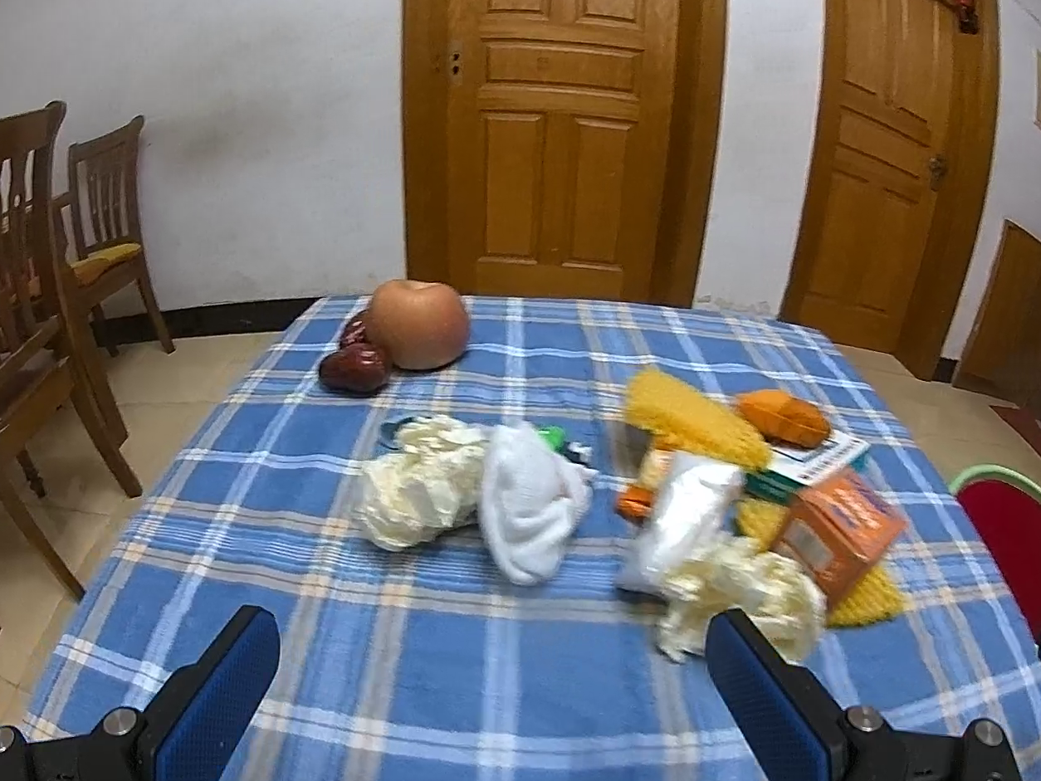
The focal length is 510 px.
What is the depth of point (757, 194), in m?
1.341
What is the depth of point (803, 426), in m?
0.253
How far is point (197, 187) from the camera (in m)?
1.337
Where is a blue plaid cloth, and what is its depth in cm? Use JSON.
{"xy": [503, 705], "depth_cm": 17.5}
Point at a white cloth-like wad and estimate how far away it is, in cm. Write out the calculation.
Position in the image: (528, 497)
Edges: (513, 583), (546, 442)
Size in the image = sqrt((546 - 513)**2 + (583 - 442)**2) = 145 px
Physical size ~ 6.1 cm
Distance = focal length * physical size / size in the image = 510 * 6.1 / 145 = 21.5 cm
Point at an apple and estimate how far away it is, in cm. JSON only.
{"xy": [417, 324], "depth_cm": 33.6}
